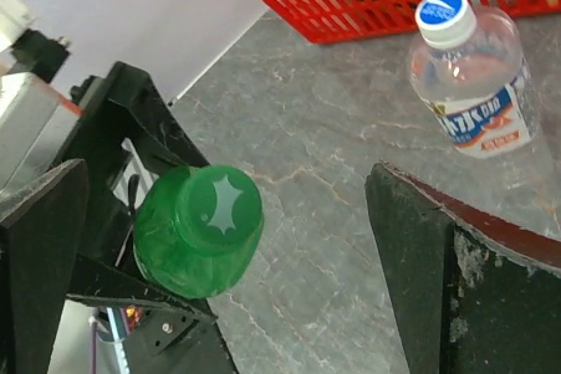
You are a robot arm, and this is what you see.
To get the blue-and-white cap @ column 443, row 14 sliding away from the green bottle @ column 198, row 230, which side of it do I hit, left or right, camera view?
left

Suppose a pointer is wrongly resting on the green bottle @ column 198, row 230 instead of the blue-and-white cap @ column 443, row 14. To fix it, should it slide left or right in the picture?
right

